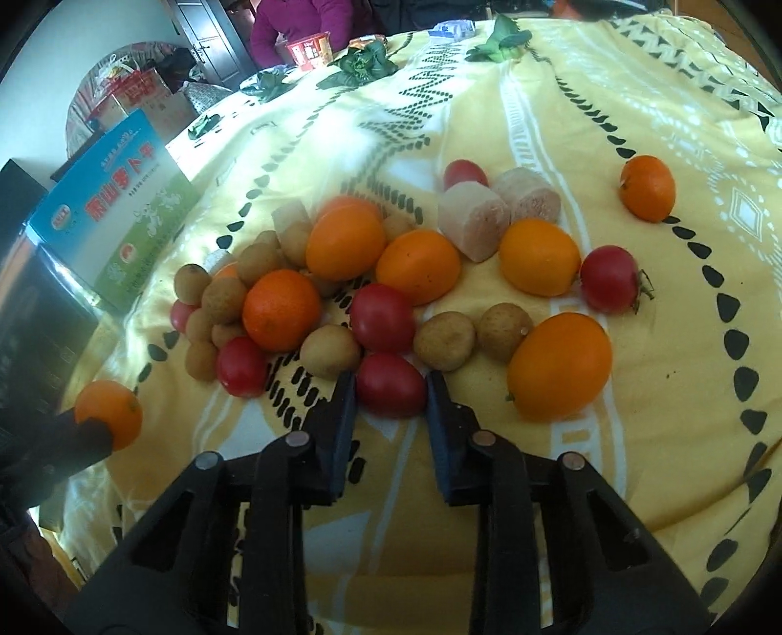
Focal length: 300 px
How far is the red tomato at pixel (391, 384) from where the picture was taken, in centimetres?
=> 10.5 centimetres from the camera.
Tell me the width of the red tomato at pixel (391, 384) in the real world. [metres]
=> Something like 0.025 metres.
